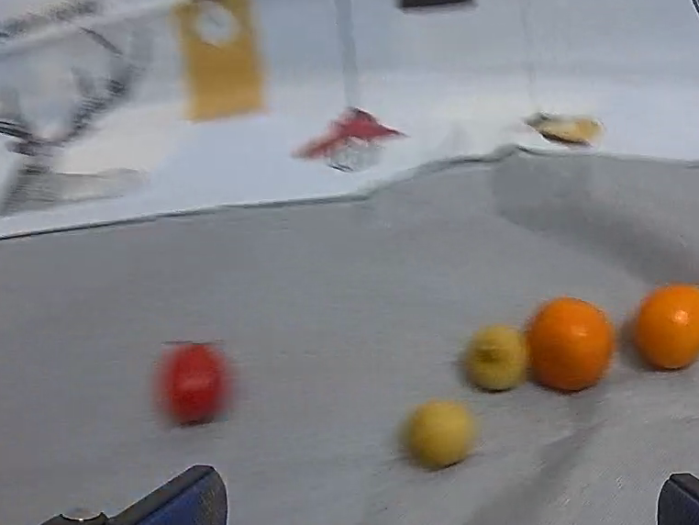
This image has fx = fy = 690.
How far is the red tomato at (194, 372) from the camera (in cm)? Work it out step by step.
Physical span ≈ 3.3 cm
Opposite edges: (194, 342), (194, 426)
Span in the image = 426 - 342 = 84 px
Depth = focal length * physical span / span in the image = 690 * 3.3 / 84 = 27.1 cm
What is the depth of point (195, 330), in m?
0.302
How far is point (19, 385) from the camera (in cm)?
27.3
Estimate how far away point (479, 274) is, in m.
0.329
